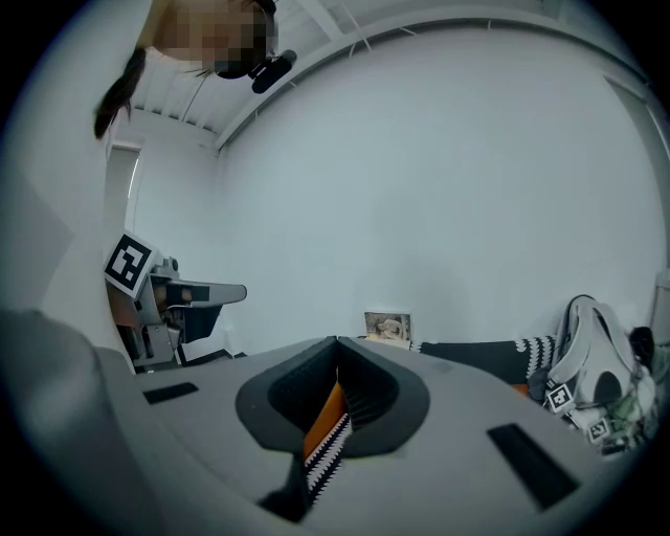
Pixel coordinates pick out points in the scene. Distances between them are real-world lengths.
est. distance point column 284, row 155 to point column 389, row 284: 1.171 m
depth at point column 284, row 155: 1.034 m
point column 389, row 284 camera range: 0.703 m
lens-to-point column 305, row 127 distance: 0.921 m
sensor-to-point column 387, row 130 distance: 0.647 m
